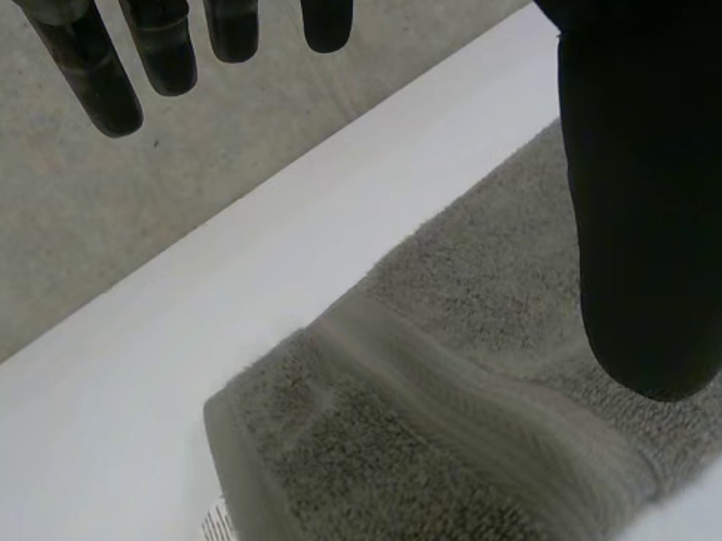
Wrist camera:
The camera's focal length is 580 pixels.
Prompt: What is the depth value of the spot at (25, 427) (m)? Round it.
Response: I'd say 0.46 meters.

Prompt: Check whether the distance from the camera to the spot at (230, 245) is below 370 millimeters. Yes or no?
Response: No.

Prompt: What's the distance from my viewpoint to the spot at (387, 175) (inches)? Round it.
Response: The spot at (387, 175) sits about 21 inches away.

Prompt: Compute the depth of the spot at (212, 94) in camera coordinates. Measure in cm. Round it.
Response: I'd say 62 centimeters.

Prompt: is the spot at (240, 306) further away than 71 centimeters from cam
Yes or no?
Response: No.

